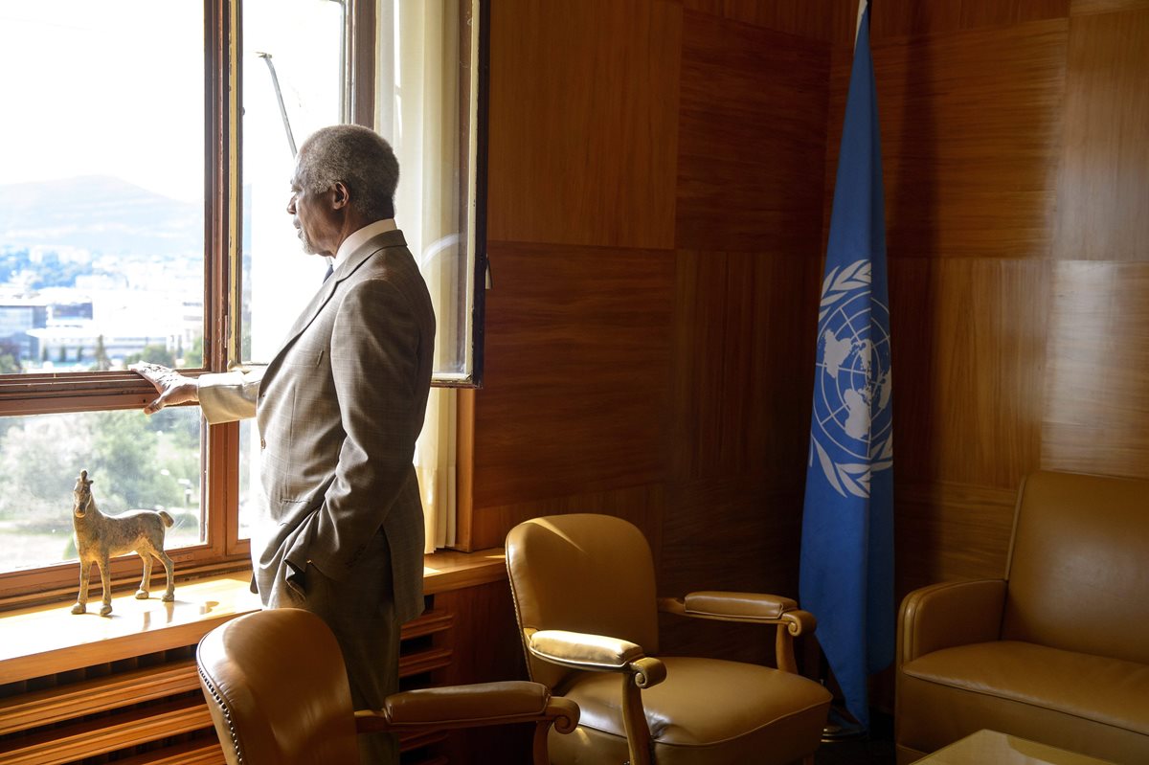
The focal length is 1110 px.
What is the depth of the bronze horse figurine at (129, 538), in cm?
230.5
